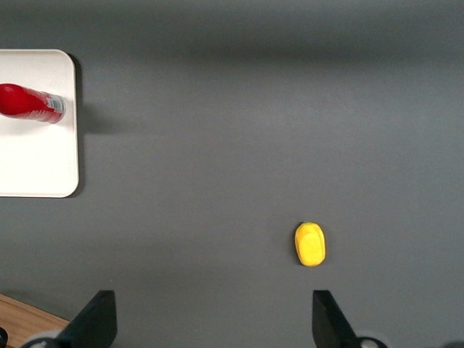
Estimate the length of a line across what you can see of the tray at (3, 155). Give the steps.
Actual size ≈ 26.5 cm
Edge pixels: (14, 50), (14, 195)
Size in pixels = 195 - 50 = 145 px
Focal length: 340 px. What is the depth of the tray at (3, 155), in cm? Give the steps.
Distance from the camera = focal length × actual size / size in pixels = 340 × 26.5 / 145 = 62.1 cm
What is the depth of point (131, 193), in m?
0.622
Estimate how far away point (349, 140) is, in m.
0.604
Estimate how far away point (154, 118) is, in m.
0.606
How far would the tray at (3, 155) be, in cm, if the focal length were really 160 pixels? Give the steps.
Distance from the camera = focal length × actual size / size in pixels = 160 × 26.5 / 145 = 29.2 cm
